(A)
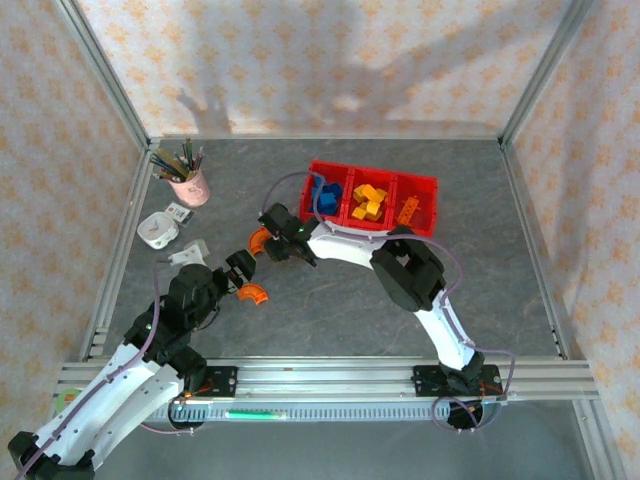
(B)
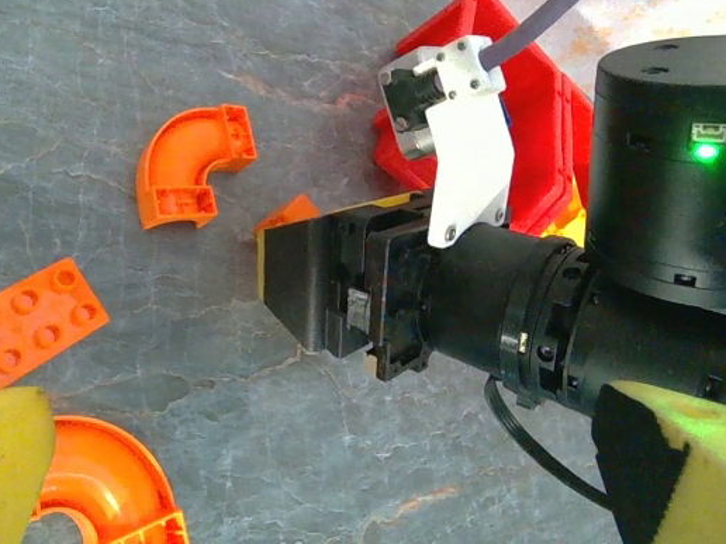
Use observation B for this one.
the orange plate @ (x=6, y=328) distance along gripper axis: 9.4 centimeters
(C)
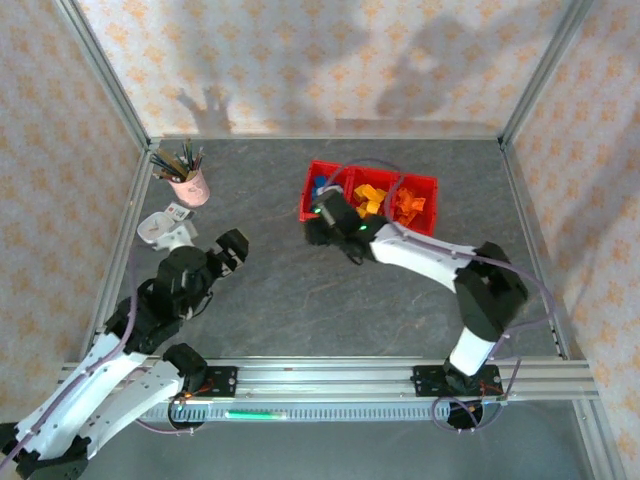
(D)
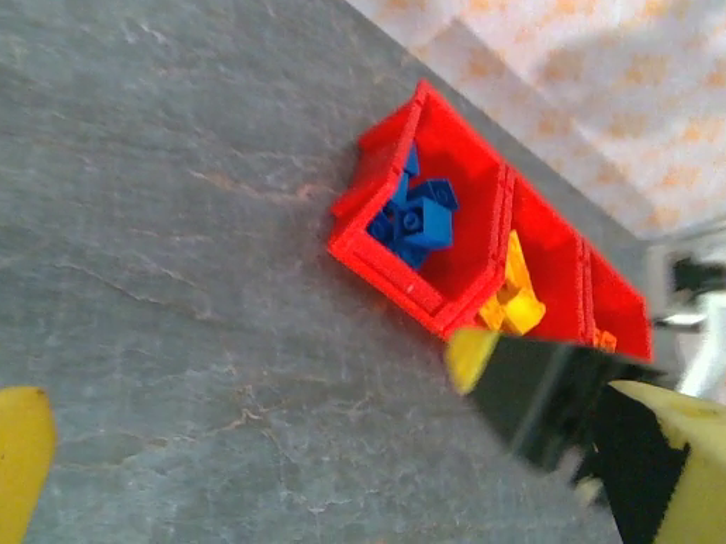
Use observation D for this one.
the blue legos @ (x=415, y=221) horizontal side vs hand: right
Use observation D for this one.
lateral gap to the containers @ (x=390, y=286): 5.4 centimeters to the right
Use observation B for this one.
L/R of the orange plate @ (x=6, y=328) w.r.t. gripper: left
